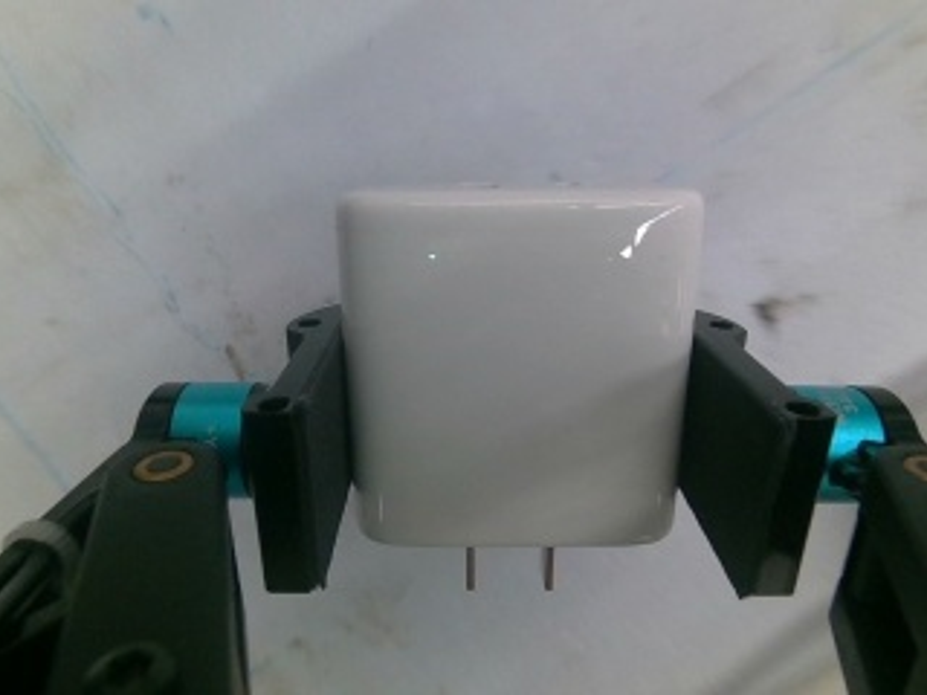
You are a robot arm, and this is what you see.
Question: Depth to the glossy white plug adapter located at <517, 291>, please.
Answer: ~87 mm.

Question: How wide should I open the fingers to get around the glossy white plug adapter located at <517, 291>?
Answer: ~49 mm.

